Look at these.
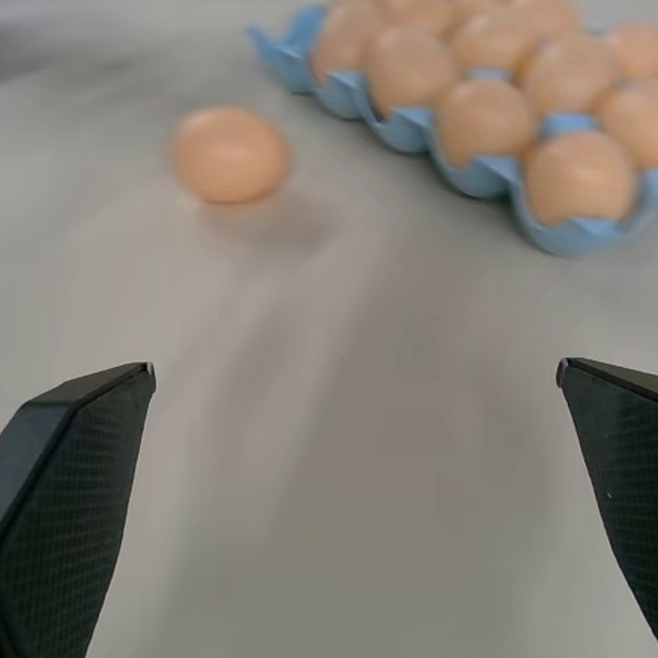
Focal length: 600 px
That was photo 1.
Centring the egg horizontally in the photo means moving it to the left.
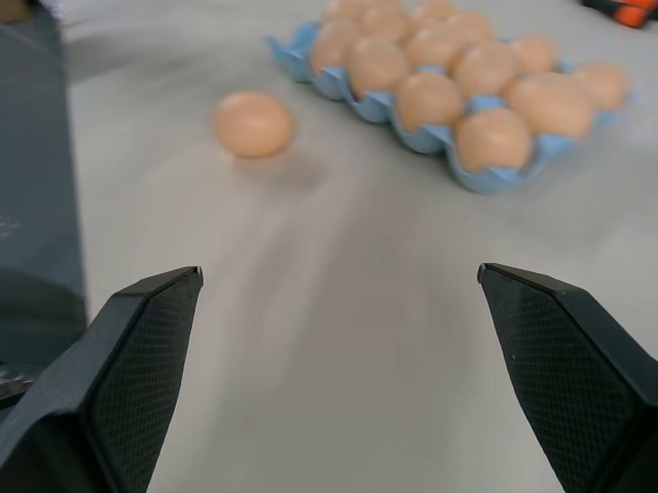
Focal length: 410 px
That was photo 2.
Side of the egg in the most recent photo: right.
